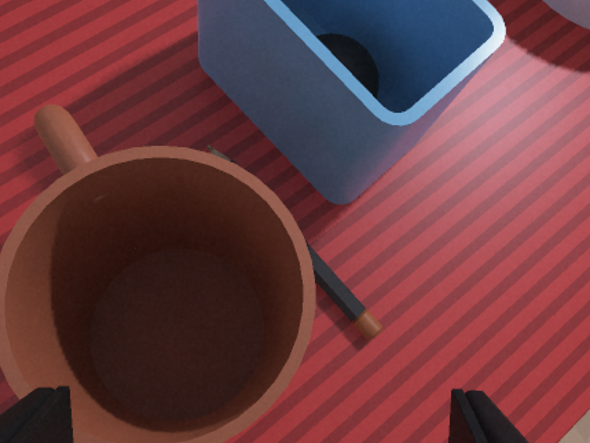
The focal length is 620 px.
The z-distance from the camera to the bin at pixel (315, 87) is 20 cm.
The camera sees point (257, 262) at a depth of 21 cm.
Straight-line distance, point (157, 101) to the mug at pixel (151, 295): 8 cm.
The actual distance between point (407, 325) and the bin at pixel (315, 87) is close to 11 cm.
In this image, point (548, 54) is behind point (407, 325) by roughly 4 cm.
By my estimate, the mug at pixel (151, 295) is 24 cm from the camera.
The distance from the camera to point (157, 101) is 27 cm.
In this image, the depth of point (328, 414) is roughly 25 cm.
